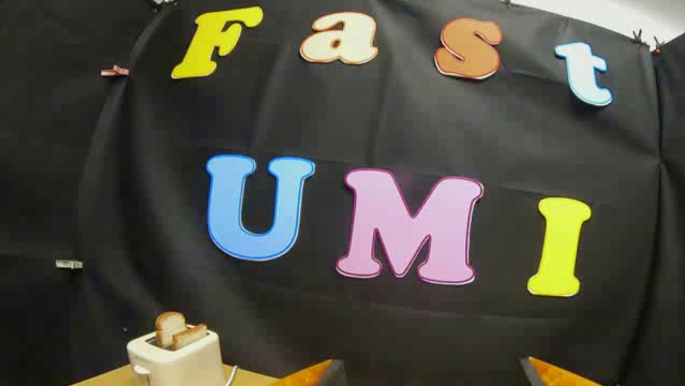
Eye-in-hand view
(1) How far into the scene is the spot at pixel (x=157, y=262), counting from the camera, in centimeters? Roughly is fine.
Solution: It's roughly 95 cm from the lens.
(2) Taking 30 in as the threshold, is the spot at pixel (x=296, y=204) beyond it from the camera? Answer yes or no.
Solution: yes
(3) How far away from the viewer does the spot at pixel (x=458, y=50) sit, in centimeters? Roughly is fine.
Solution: Its depth is about 95 cm.
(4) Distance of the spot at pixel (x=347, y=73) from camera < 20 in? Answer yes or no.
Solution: no
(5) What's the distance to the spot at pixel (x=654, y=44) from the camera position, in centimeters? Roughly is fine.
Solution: The spot at pixel (x=654, y=44) sits about 92 cm away.
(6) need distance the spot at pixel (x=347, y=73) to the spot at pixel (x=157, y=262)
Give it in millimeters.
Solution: I get 845 mm.
